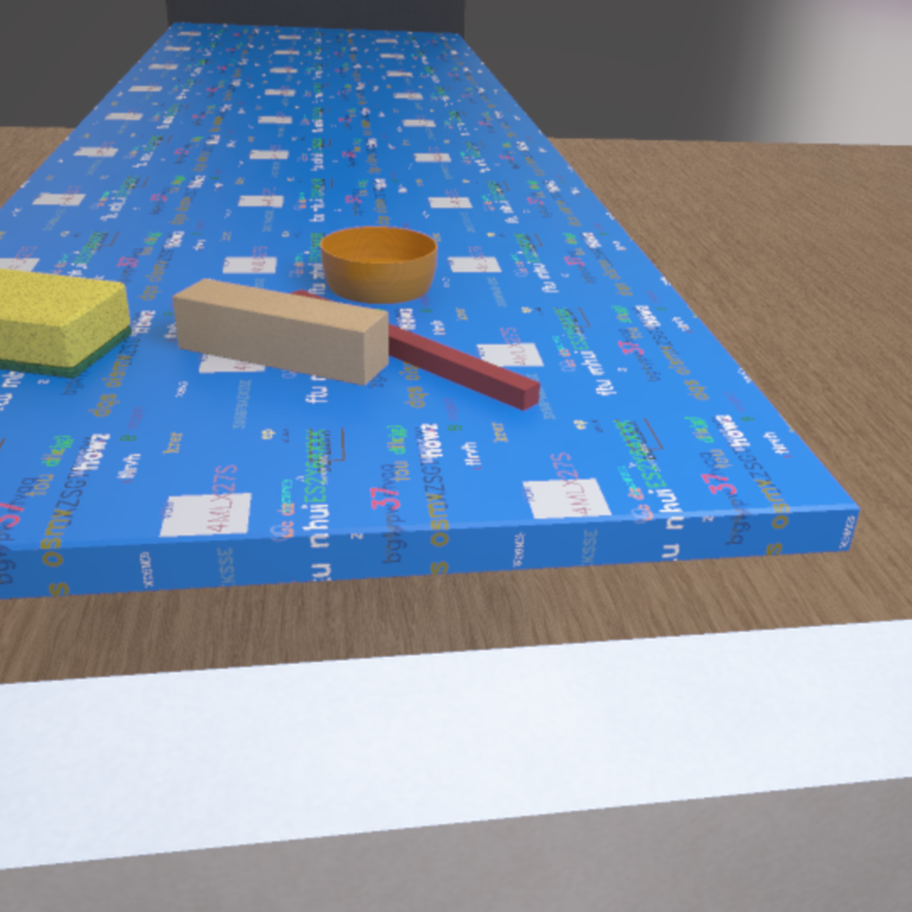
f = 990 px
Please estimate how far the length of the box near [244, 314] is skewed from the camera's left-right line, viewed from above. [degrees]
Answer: 21
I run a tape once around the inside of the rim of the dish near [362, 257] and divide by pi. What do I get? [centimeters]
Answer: 8.2
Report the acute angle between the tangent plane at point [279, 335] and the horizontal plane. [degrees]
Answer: 90
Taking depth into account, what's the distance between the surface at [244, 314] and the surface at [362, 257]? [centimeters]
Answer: 18.6
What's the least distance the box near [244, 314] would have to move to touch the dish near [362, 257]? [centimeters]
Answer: 8.1
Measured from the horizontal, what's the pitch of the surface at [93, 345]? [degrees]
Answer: 88
